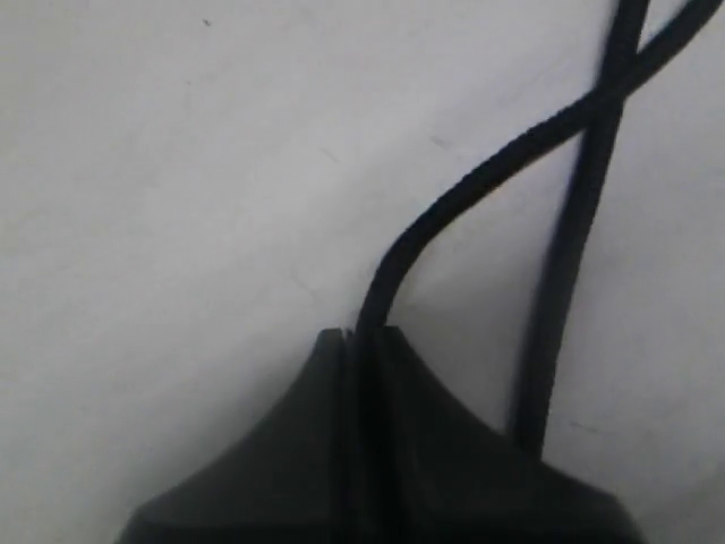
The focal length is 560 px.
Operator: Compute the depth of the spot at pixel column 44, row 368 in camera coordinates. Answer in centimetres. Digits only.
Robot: 14.5
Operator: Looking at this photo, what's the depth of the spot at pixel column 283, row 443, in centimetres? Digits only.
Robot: 7.3
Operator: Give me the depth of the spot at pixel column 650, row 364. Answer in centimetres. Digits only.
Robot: 12.2
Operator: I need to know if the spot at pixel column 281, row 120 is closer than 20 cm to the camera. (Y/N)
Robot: Y
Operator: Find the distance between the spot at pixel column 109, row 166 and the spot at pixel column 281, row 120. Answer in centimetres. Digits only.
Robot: 4.6
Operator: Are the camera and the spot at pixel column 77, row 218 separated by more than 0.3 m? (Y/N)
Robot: N
